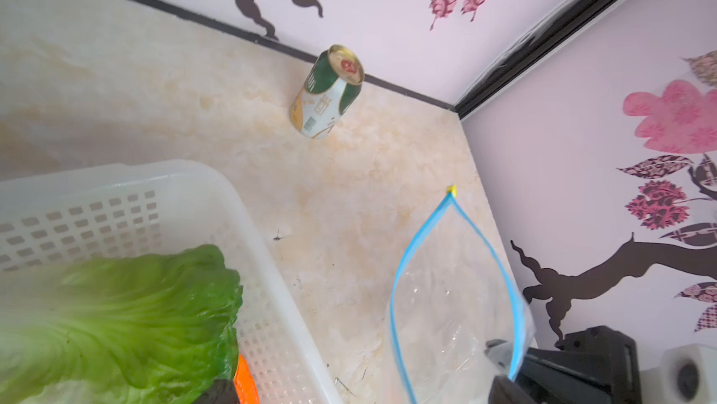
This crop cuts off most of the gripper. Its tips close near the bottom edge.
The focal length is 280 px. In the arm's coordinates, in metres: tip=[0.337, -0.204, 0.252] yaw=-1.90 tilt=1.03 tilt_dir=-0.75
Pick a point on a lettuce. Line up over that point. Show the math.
Lettuce: pixel (96, 335)
Spot straight below the gripper: (219, 382)
Error right in the picture ≈ -0.089 m
Error up in the picture ≈ 0.026 m
Picture right, in the arm's axes = (cos(yaw), sin(yaw)) = (cos(-1.90), sin(-1.90)) = (-0.323, -0.946)
Picture up, in the arm's axes = (-sin(yaw), cos(yaw)) = (0.946, -0.323)
Move = error right × picture right + error up × picture up = -0.089 × (-0.323, -0.946) + 0.026 × (0.946, -0.323) = (0.053, 0.076) m
Goal = tip + move = (0.337, -0.204) + (0.053, 0.076) = (0.390, -0.128) m
Distance to move = √(0.053² + 0.076²) = 0.093 m
Lined up to begin with (within 0.02 m)? 0.093 ≥ 0.02, so no
